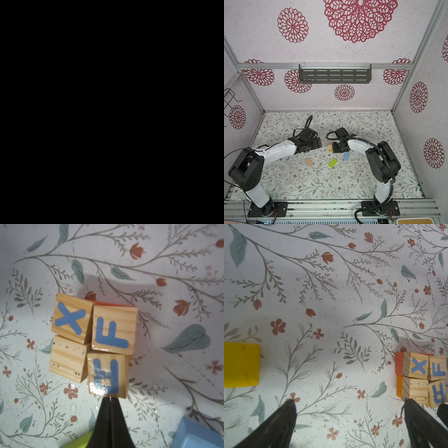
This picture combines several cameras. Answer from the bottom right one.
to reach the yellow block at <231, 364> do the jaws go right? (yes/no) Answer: no
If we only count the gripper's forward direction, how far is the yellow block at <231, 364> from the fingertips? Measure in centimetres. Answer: 2.7 cm
